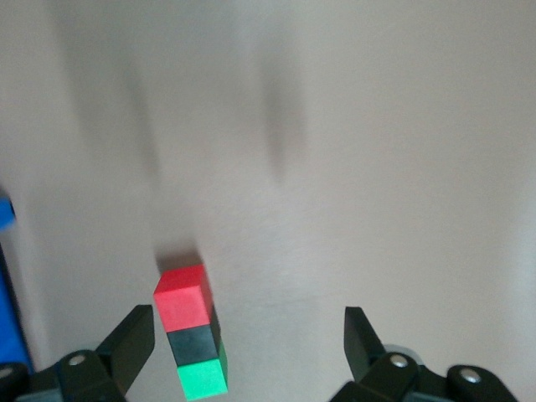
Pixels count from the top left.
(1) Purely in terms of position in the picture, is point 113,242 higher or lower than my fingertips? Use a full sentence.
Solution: In the picture, point 113,242 appears higher than the fingertips.
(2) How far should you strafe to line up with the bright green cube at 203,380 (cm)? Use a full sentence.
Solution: The horizontal offset in the image from the tool tip to the bright green cube at 203,380 is 4.0 centimeters to the left.
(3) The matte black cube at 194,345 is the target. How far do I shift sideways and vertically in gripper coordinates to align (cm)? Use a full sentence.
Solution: The gripper should go 4.5 centimeters to the left and 4.7 centimeters down.
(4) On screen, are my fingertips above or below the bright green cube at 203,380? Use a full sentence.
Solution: The fingertips appear above the bright green cube at 203,380 in the photo.
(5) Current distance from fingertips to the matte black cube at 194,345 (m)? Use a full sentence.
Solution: The gap from the gripper tips to the matte black cube at 194,345 is around 0.094 meters.
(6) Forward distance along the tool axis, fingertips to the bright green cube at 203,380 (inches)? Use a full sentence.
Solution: The approach depth from the fingertips to the bright green cube at 203,380 is about 2.9 inches.
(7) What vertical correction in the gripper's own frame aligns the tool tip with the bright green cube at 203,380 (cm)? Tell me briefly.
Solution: Move 7.7 centimeters down.
